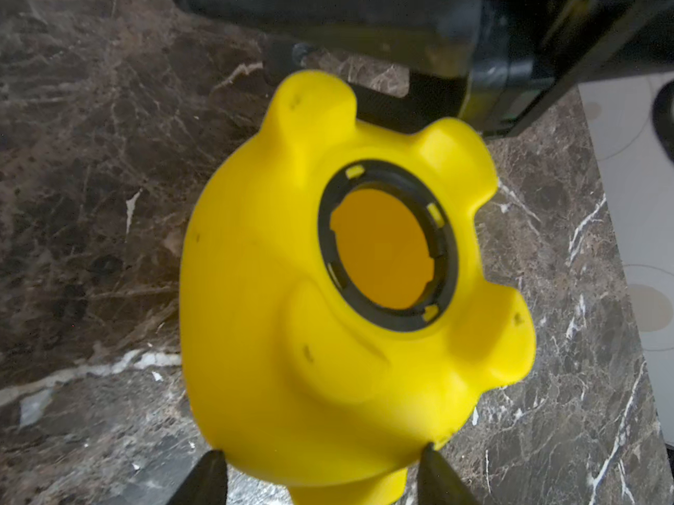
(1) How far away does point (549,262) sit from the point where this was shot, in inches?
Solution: 12.0 in.
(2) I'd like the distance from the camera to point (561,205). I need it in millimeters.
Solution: 321 mm.
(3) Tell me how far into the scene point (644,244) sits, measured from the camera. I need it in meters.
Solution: 0.413 m.
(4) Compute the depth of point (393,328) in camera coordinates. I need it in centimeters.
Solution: 8.4 cm.
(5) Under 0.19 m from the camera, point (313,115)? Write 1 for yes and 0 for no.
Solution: 1
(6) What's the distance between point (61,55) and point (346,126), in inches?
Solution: 5.1 in.
